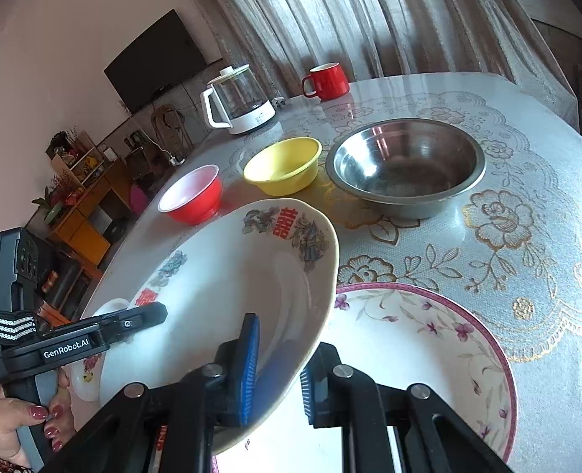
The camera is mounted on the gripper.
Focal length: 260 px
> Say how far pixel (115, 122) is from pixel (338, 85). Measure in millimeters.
Looks like 2618 millimeters.
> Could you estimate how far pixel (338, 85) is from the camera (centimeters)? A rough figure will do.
56 centimeters, roughly.
